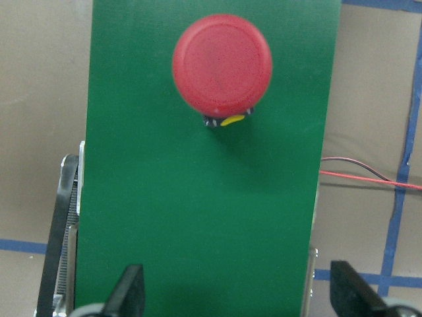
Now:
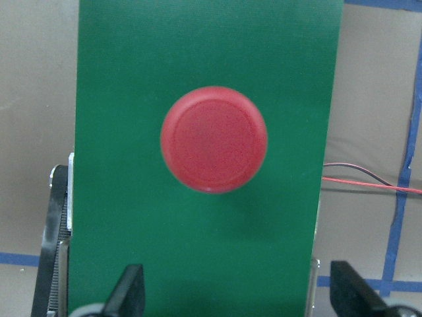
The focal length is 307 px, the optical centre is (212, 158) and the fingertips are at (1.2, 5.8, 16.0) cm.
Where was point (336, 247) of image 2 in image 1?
[335, 241]
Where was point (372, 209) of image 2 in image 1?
[371, 204]
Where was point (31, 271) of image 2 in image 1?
[40, 259]
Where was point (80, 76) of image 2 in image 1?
[92, 65]
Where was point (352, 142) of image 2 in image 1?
[351, 139]
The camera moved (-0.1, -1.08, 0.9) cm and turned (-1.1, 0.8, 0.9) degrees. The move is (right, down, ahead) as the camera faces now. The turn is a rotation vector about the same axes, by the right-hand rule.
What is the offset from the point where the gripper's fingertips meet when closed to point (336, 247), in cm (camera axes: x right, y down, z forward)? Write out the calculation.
In image 1: (335, 241)
Lens distortion: small
With the camera's turn undone = (335, 241) rotated by (1.1, -0.8, -0.9) degrees = (331, 232)
Shift in y = 232 - 247 = -15 px
Pixels from centre = 232 - 158 = 74 px
Depth = (focal length × move down - pixels from centre × move ahead) / shift = (307 × (-1.08) - 74 × 0.9) / (-15) = (-331.56 - 66.6) / (-15) = -398.16 / (-15) = 26.5 cm
Right of the camera = (x - centre x) × depth / focal length = (336 - 212) × 26.5 / 307 = 10.7 cm
Down from the camera = (y - centre y) × depth / focal length = (247 - 158) × 26.5 / 307 = 7.7 cm
From the fingertips = (right, down, depth) - fingertips = (10.7, 7.7, 26.5) - (1.2, 5.8, 16.0) = (9.5, 1.9, 10.5) cm
Is that point where the fingertips would close? no
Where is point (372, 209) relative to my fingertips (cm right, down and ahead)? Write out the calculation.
In image 1: (371, 204)
Lens distortion: small
With the camera's turn undone = (371, 204) rotated by (1.1, -0.8, -0.9) degrees = (366, 195)
Shift in y = 195 - 209 = -14 px
Pixels from centre = 195 - 158 = 37 px
Depth = (focal length × move down - pixels from centre × move ahead) / shift = (307 × (-1.08) - 37 × 0.9) / (-14) = (-331.56 - 33.3) / (-14) = -364.86 / (-14) = 26.1 cm
Right of the camera = (x - centre x) × depth / focal length = (372 - 212) × 26.1 / 307 = 13.6 cm
Down from the camera = (y - centre y) × depth / focal length = (209 - 158) × 26.1 / 307 = 4.3 cm
From the fingertips = (right, down, depth) - fingertips = (13.6, 4.3, 26.1) - (1.2, 5.8, 16.0) = (12.4, -1.5, 10.1) cm
Is that point where the fingertips would close? no
